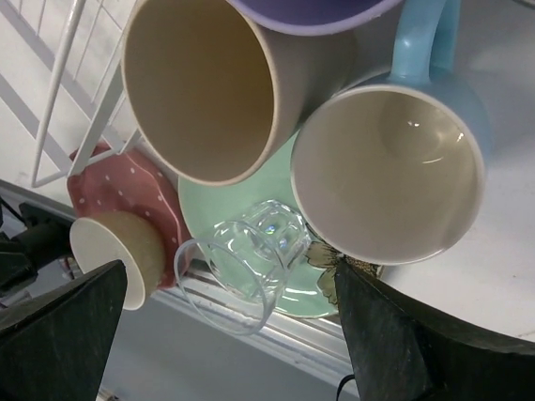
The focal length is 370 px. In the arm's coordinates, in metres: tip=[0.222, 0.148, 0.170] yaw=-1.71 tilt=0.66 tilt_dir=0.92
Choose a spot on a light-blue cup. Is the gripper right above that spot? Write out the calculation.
Light-blue cup: pixel (388, 161)
Going straight down, the gripper lands at: (294, 209)
Gap right in the image ≈ 0.022 m
Gap up in the image ≈ 0.001 m
Image right, in the arm's axes = (cos(yaw), sin(yaw)) = (cos(-1.71), sin(-1.71)) = (-0.139, -0.990)
Image up, in the arm's axes = (-sin(yaw), cos(yaw)) = (0.990, -0.139)
Move = gap right × image right + gap up × image up = 0.022 × (-0.139, -0.990) + 0.001 × (0.990, -0.139) = (-0.002, -0.022) m
New position = tip + move = (0.222, 0.148) + (-0.002, -0.022) = (0.220, 0.126) m
Length of the move = √((-0.002)² + (-0.022)²) = 0.022 m
Lined up (within 0.02 m)? 0.022 ≥ 0.02, so no
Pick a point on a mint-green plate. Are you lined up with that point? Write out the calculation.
Mint-green plate: pixel (208, 206)
Going straight down, the gripper lands at: (294, 209)
Gap right in the image ≈ -0.135 m
Gap up in the image ≈ -0.084 m
Image right, in the arm's axes = (cos(yaw), sin(yaw)) = (cos(-1.71), sin(-1.71)) = (-0.139, -0.990)
Image up, in the arm's axes = (-sin(yaw), cos(yaw)) = (0.990, -0.139)
Move = gap right × image right + gap up × image up = -0.135 × (-0.139, -0.990) + (-0.084) × (0.990, -0.139) = (-0.064, 0.145) m
New position = tip + move = (0.222, 0.148) + (-0.064, 0.145) = (0.158, 0.293) m
Length of the move = √((-0.064)² + 0.145²) = 0.158 m
Lined up (within 0.02 m)? 0.158 ≥ 0.02, so no
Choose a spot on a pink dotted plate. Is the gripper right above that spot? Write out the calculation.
Pink dotted plate: pixel (125, 182)
Going straight down, the gripper lands at: (294, 209)
Gap right in the image ≈ -0.259 m
Gap up in the image ≈ -0.092 m (as if seen from straight overhead; perspective puts the point's pixel above the landing spot)
Image right, in the arm's axes = (cos(yaw), sin(yaw)) = (cos(-1.71), sin(-1.71)) = (-0.139, -0.990)
Image up, in the arm's axes = (-sin(yaw), cos(yaw)) = (0.990, -0.139)
Move = gap right × image right + gap up × image up = -0.259 × (-0.139, -0.990) + (-0.092) × (0.990, -0.139) = (-0.055, 0.269) m
New position = tip + move = (0.222, 0.148) + (-0.055, 0.269) = (0.167, 0.417) m
Length of the move = √((-0.055)² + 0.269²) = 0.275 m
Lined up (within 0.02 m)? 0.275 ≥ 0.02, so no
